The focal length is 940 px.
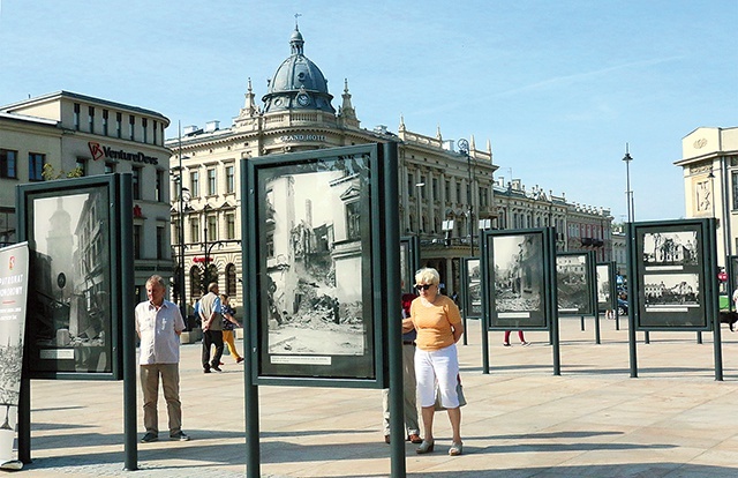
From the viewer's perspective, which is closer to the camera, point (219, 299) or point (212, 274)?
point (219, 299)

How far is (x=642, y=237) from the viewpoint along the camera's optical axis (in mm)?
15109

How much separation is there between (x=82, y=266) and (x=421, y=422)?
4259 millimetres

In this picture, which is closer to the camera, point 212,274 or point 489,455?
point 489,455

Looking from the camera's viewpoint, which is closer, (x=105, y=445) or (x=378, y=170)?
(x=378, y=170)

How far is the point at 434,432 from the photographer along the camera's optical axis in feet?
33.0

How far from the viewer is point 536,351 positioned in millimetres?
22641

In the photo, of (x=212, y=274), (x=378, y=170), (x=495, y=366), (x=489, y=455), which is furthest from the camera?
(x=212, y=274)

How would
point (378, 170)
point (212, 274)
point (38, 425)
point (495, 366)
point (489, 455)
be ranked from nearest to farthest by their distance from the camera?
point (378, 170) → point (489, 455) → point (38, 425) → point (495, 366) → point (212, 274)

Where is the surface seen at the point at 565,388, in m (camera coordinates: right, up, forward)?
(2.95, -2.24, 14.07)

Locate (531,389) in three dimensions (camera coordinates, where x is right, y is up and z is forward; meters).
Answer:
(2.42, -2.25, 13.98)

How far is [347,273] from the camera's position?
7.15 m

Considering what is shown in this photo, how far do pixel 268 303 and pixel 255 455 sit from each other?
121 cm

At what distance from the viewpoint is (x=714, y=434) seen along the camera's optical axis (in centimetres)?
934

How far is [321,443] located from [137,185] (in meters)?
55.3

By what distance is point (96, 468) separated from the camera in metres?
8.41

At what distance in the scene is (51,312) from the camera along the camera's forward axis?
8.70 metres

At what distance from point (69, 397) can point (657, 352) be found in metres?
13.0

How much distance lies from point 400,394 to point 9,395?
3971 mm

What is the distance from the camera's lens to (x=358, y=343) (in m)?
7.07

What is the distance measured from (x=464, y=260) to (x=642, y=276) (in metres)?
13.0

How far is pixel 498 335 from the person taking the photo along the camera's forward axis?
1227 inches

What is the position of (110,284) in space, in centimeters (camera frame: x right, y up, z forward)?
(-231, -41, 838)
